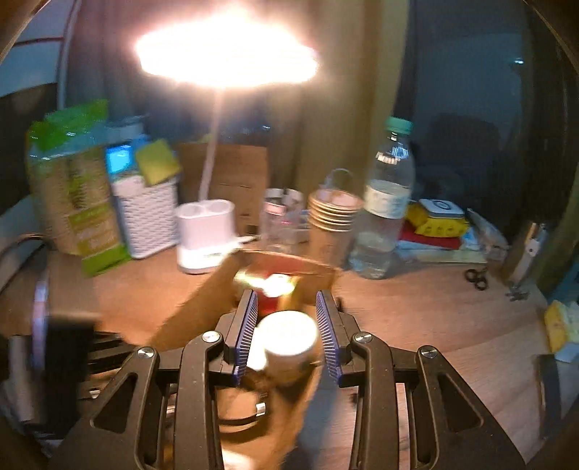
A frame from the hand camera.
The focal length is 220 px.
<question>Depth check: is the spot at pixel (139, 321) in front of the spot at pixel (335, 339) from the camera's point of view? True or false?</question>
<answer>false</answer>
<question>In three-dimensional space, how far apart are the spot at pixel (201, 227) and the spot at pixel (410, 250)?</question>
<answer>38.3 cm</answer>
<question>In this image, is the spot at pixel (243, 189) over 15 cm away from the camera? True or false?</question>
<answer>true</answer>
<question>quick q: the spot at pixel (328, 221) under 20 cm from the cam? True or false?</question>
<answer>false</answer>
